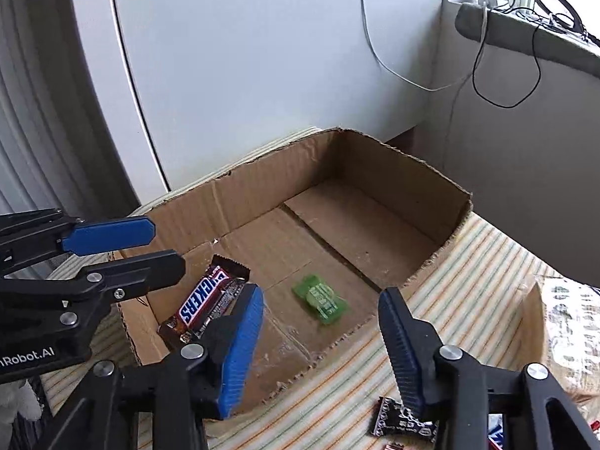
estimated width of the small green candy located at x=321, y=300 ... 0.9 in.
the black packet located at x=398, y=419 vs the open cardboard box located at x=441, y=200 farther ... The open cardboard box.
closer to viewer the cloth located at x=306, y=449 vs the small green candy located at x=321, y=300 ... The cloth.
